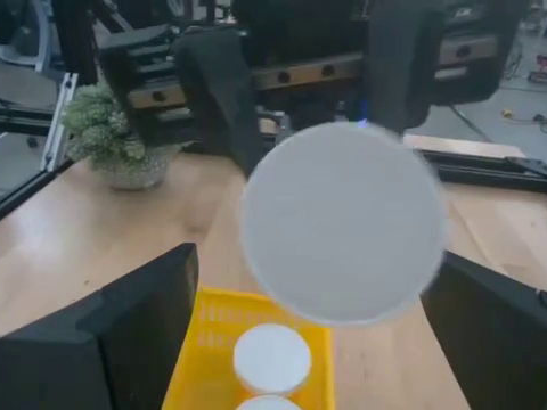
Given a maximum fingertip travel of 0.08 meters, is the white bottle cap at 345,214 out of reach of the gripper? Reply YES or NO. NO.
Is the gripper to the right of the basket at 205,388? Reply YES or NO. YES.
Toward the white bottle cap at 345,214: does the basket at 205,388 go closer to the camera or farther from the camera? closer
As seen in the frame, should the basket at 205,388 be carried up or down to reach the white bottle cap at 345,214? up
